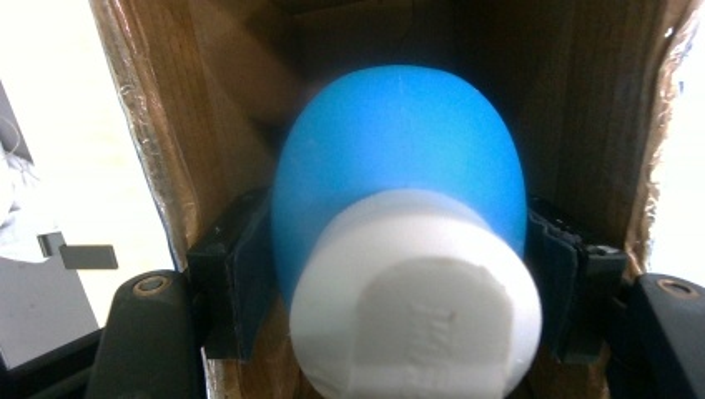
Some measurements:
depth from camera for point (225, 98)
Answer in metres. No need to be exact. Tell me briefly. About 0.10 m from the camera.
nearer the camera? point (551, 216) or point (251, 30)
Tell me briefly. It's point (551, 216).
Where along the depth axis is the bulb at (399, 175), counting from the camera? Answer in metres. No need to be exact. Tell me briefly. Somewhere near 0.07 m.
